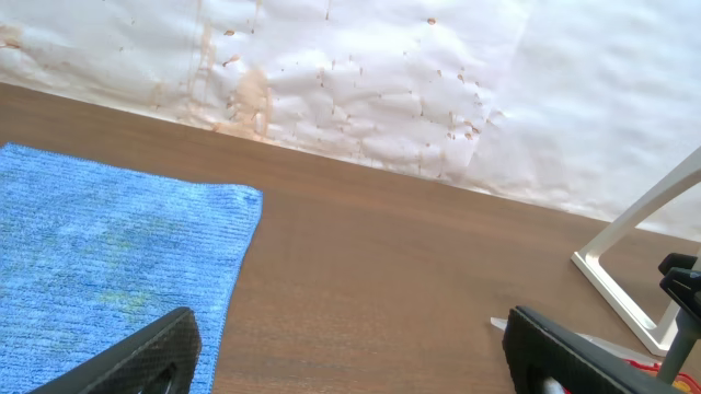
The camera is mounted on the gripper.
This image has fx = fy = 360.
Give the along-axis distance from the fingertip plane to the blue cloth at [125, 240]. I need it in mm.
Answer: About 193 mm.
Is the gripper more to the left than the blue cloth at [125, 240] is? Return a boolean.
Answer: False
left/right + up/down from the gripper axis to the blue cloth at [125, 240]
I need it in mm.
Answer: Left 216 mm / down 108 mm.
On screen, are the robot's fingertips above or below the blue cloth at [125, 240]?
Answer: Below.
